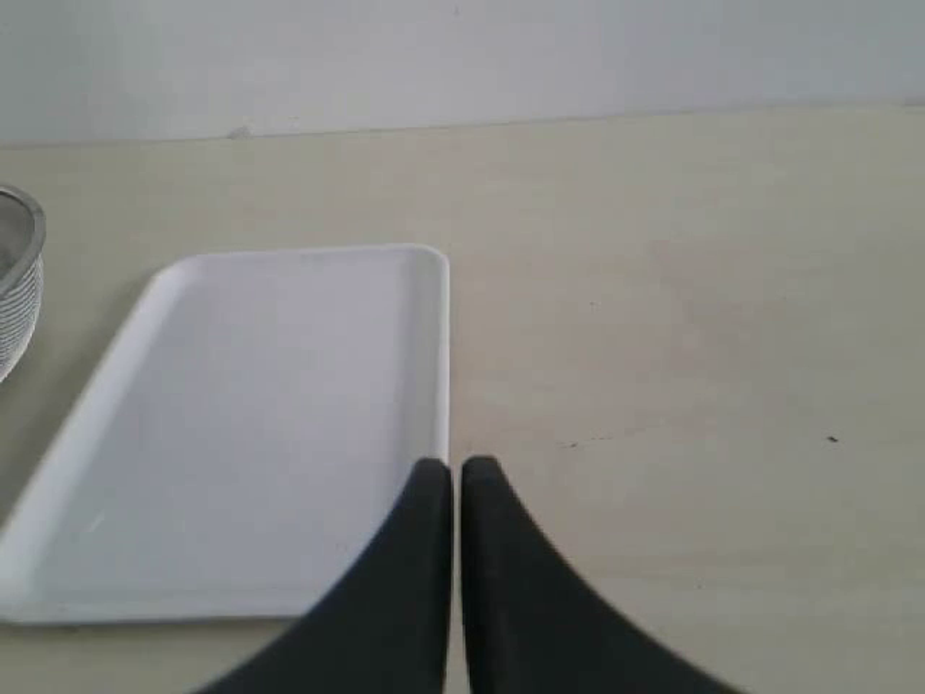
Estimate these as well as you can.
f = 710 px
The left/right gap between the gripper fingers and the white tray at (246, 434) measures 0.112 meters to the left.
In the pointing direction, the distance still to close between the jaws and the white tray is 0.240 meters.
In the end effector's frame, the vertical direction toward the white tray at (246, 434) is down.
